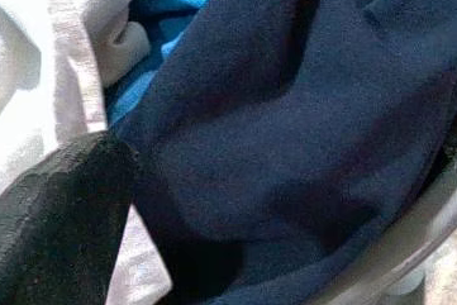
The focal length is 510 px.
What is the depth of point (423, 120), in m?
0.153
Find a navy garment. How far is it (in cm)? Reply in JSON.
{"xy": [289, 129], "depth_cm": 14.5}
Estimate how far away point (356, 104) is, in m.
0.147
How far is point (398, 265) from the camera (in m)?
0.156
